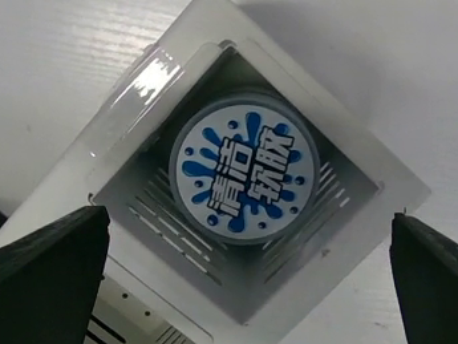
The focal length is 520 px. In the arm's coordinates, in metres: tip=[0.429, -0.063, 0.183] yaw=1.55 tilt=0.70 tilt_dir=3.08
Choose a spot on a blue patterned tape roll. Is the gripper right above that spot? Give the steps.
Blue patterned tape roll: pixel (244, 168)
Spot straight below the gripper: (246, 172)
Error right in the image ≈ -0.001 m
Error up in the image ≈ 0.003 m
Image right, in the arm's axes = (cos(yaw), sin(yaw)) = (cos(1.55), sin(1.55)) = (0.021, 1.000)
Image up, in the arm's axes = (-sin(yaw), cos(yaw)) = (-1.000, 0.021)
Move = error right × image right + error up × image up = -0.001 × (0.021, 1.000) + 0.003 × (-1.000, 0.021) = (-0.003, -0.001) m
Target = tip + move = (0.429, -0.063) + (-0.003, -0.001) = (0.426, -0.064) m
Distance to move = √((-0.003)² + (-0.001)²) = 0.003 m
Lined up (within 0.02 m)? 0.003 < 0.02, so yes
